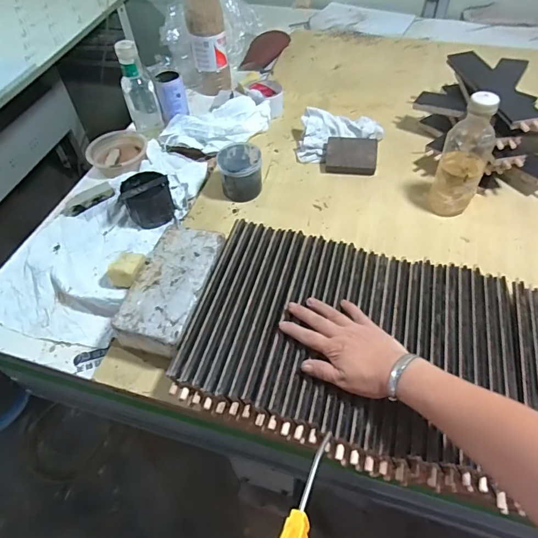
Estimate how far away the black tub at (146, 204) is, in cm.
77.4
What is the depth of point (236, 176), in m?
0.754
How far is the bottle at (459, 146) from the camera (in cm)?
69.2
